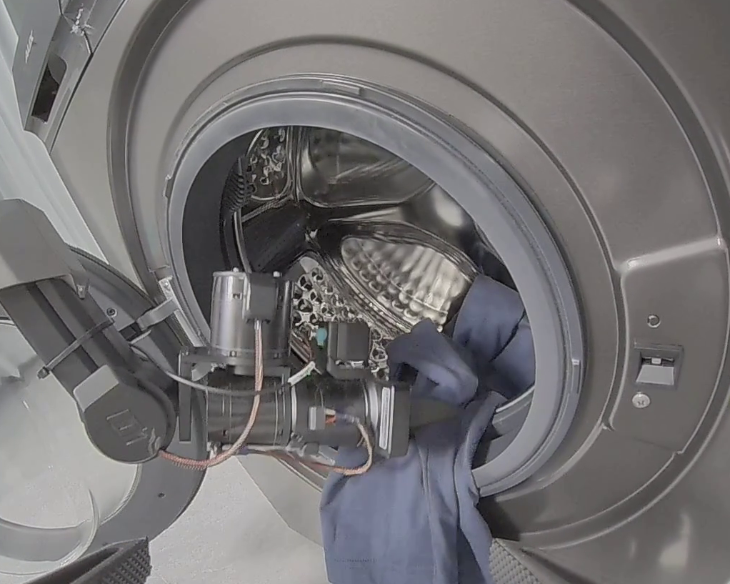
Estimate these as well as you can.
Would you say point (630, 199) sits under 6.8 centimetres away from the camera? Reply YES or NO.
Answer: NO
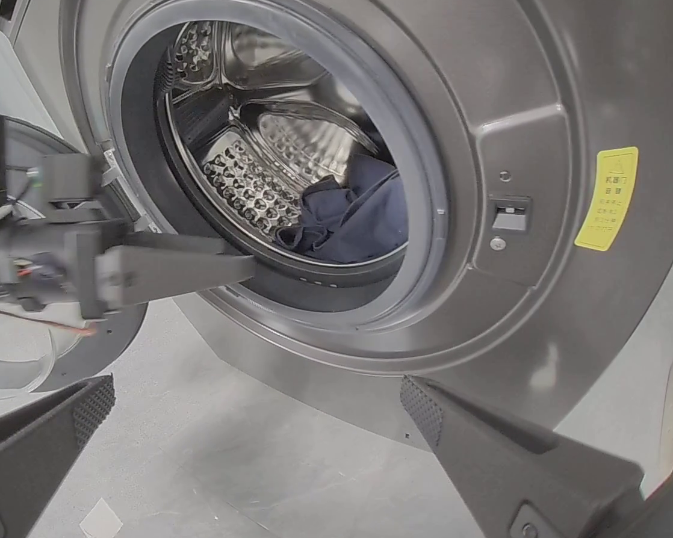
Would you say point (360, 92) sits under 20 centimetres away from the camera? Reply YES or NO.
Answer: YES
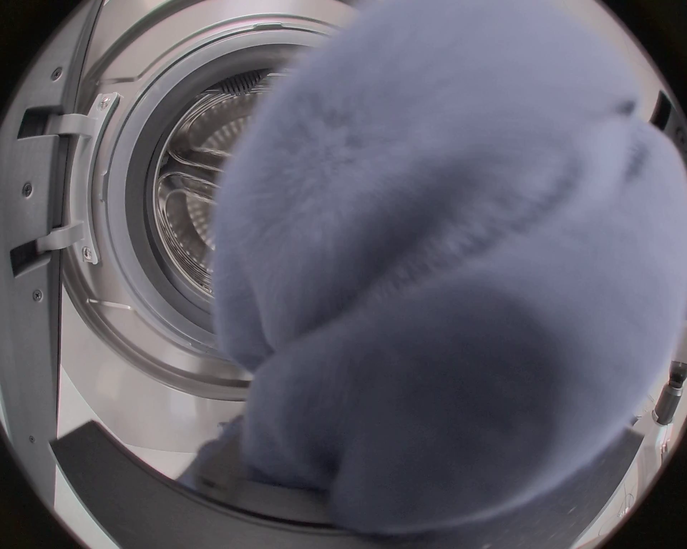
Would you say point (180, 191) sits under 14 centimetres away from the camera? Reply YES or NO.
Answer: NO
